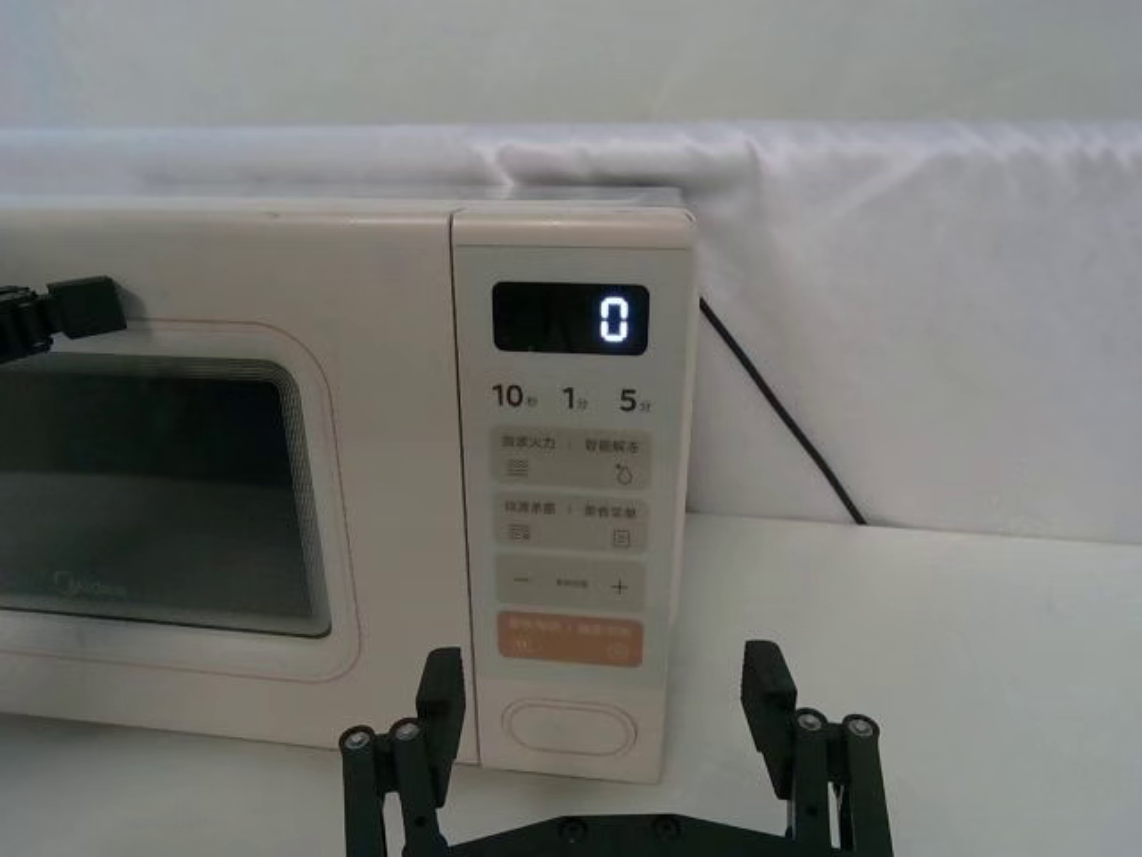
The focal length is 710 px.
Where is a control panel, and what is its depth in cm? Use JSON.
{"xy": [573, 536], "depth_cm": 25.9}
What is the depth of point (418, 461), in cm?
25.8
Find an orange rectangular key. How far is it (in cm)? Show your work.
Location: (573, 638)
Endpoints: (499, 633), (643, 644)
Size in pixels = sqrt((643 - 499)^2 + (644 - 633)^2) = 144 px
Physical size: about 5.7 cm
Distance = focal length * physical size / size in pixels = 710 * 5.7 / 144 = 28.1 cm
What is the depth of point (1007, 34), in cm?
47.6
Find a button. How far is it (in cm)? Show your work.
Location: (573, 727)
Endpoints: (502, 722), (635, 732)
Size in pixels = sqrt((635 - 502)^2 + (732 - 722)^2) = 133 px
Physical size: about 5.6 cm
Distance = focal length * physical size / size in pixels = 710 * 5.6 / 133 = 29.9 cm
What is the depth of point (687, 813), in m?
0.309
